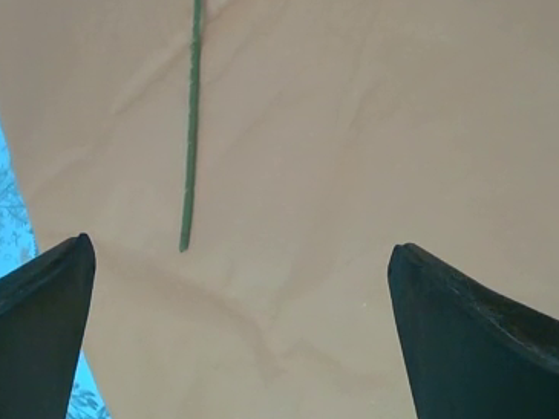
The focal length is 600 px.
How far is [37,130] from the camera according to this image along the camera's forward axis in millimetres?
475

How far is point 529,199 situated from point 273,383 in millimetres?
177

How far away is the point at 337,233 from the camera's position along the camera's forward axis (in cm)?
33.4

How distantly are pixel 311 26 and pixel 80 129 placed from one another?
0.205 m

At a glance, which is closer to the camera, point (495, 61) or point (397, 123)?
point (495, 61)

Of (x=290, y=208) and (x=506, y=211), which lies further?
(x=290, y=208)

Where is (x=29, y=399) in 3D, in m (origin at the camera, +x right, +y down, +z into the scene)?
(-0.045, 0.034, 0.106)

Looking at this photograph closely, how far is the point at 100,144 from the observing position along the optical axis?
435 millimetres

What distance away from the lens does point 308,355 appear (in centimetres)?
34.6

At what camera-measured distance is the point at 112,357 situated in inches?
17.04

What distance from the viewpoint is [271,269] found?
35.7cm

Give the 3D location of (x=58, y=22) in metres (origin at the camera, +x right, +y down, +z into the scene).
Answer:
(-0.174, -0.148, 0.458)

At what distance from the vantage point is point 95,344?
0.443 metres

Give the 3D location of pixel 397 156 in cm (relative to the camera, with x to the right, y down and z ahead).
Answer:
(6.1, -2.8, 31.4)

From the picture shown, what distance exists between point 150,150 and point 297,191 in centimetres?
12.0

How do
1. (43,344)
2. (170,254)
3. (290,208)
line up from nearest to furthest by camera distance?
(43,344) < (290,208) < (170,254)

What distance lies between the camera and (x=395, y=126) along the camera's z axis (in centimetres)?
31.4

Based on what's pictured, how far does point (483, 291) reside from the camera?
112 millimetres

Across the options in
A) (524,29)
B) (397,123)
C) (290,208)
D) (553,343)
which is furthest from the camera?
(290,208)

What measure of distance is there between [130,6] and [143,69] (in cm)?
4.8

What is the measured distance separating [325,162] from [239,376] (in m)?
0.142

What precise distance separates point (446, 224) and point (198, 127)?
169 millimetres

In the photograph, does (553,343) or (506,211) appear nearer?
(553,343)
